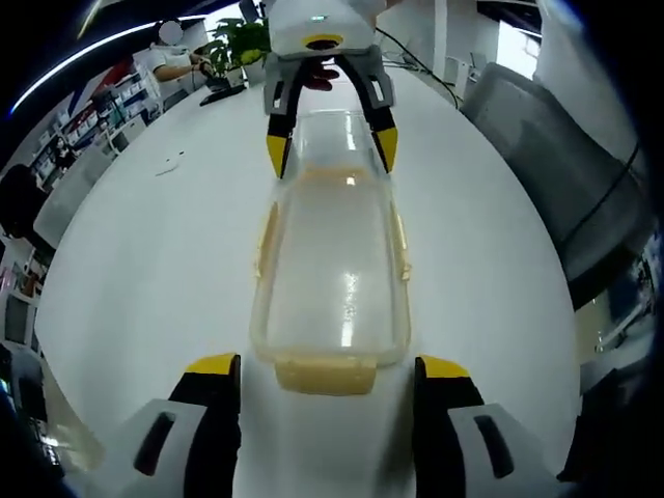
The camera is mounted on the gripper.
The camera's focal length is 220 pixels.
[request] camera to the spot at column 154, row 281 distance pls
[A] 0.177 meters [B] 0.251 meters
[reply] [A] 0.177 meters
[request] Give the depth of the spot at column 495, row 166 relative to the camera.
[A] 0.235 meters [B] 0.119 meters
[reply] [A] 0.235 meters
[request] Which is farther out, the spot at column 397, row 435 or the spot at column 492, row 223?
[A] the spot at column 397, row 435 [B] the spot at column 492, row 223
[reply] [B] the spot at column 492, row 223
[request] Give me the range from the camera to the spot at column 405, row 274.
[A] 0.052 meters [B] 0.092 meters [C] 0.284 meters [D] 0.162 meters
[reply] [D] 0.162 meters
[request] Find the depth of the spot at column 402, row 292.
[A] 0.277 meters [B] 0.155 meters [C] 0.048 meters [D] 0.086 meters
[reply] [B] 0.155 meters
